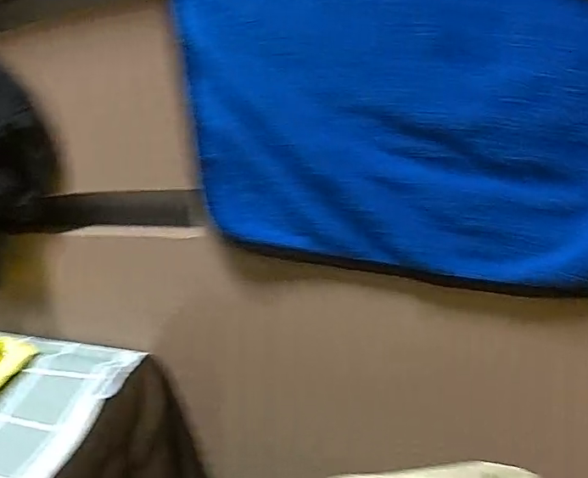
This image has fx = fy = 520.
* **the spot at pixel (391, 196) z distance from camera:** 0.289 m
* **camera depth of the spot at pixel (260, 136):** 0.292 m
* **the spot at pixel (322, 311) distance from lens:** 0.332 m
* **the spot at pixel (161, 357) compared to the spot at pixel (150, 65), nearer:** the spot at pixel (150, 65)
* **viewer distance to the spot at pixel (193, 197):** 0.326 m
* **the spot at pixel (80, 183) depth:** 0.339 m
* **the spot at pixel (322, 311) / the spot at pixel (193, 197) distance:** 0.107 m
